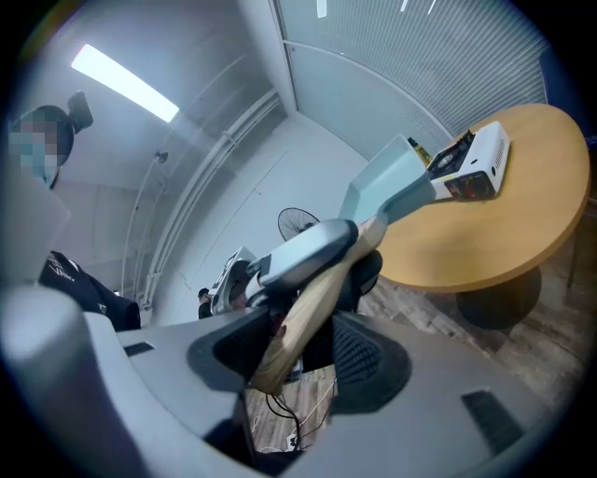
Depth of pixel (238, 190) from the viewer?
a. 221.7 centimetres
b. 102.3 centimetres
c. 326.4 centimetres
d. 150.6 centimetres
a
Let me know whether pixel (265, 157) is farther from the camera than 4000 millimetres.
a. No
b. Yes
a
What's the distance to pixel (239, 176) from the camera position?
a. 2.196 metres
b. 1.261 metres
a
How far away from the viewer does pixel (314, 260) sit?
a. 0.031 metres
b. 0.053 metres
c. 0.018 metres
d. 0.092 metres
d
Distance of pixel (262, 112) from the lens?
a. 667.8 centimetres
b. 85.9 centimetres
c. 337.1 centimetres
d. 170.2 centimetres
d
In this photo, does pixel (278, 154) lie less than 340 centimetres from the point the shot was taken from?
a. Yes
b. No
a
